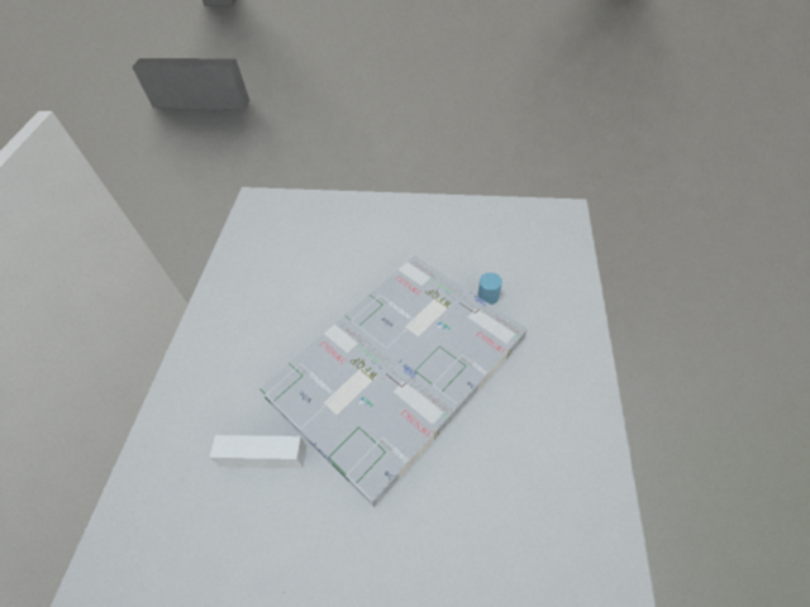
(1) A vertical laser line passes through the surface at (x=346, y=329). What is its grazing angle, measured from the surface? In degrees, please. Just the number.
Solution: 90
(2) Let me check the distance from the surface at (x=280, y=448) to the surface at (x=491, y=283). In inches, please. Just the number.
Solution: 11
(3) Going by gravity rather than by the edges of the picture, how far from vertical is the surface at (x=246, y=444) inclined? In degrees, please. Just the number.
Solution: 90
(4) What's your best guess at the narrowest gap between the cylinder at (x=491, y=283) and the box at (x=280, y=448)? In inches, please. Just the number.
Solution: 10
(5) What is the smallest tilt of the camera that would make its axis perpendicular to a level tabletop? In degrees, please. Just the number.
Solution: 36
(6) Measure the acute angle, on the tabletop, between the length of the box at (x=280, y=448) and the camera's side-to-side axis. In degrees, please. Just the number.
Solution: 2
